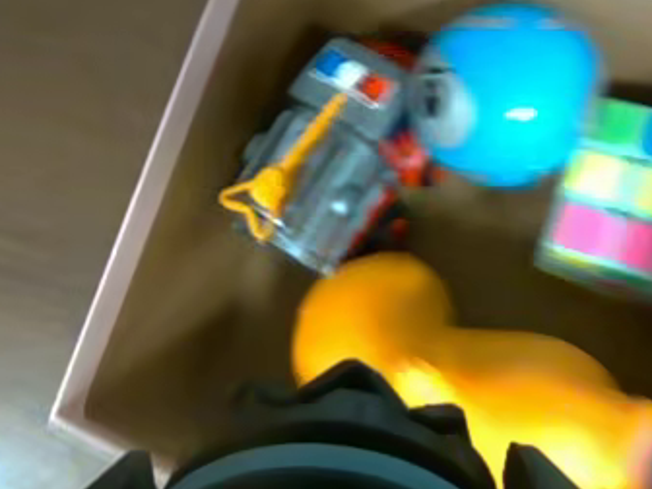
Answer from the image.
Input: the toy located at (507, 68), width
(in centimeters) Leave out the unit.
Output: 5.4
